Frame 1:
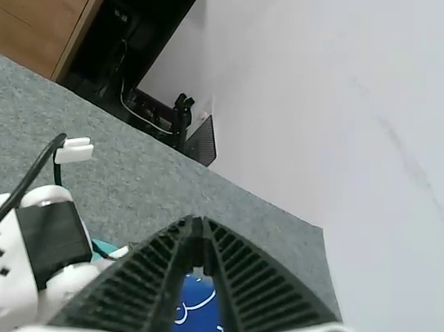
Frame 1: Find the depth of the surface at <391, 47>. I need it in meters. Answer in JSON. {"answer_m": 0.847}
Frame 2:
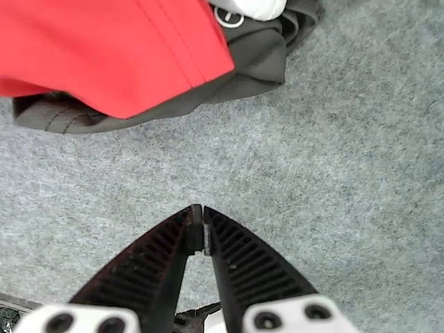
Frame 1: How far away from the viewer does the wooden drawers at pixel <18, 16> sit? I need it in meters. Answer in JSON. {"answer_m": 1.118}
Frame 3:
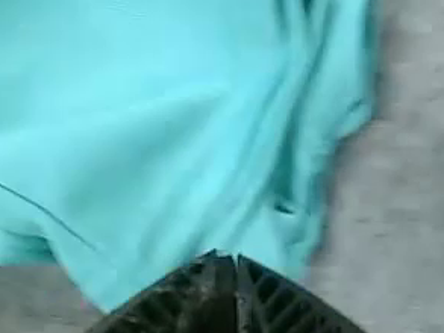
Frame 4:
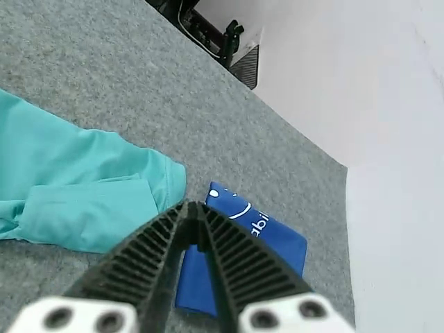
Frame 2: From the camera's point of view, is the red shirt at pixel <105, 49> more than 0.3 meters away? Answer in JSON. {"answer": false}
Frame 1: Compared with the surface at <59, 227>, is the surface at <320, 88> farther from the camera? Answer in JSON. {"answer": true}
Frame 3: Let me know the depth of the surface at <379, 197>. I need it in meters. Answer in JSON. {"answer_m": 0.255}
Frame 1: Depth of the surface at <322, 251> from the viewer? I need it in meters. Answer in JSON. {"answer_m": 0.734}
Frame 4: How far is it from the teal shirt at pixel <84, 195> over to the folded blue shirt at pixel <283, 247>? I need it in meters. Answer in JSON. {"answer_m": 0.278}
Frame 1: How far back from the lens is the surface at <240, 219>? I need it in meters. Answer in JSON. {"answer_m": 0.635}
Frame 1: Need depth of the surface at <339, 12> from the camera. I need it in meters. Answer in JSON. {"answer_m": 1.085}
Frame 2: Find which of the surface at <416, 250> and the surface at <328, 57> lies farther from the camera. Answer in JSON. {"answer": "surface at <416, 250>"}
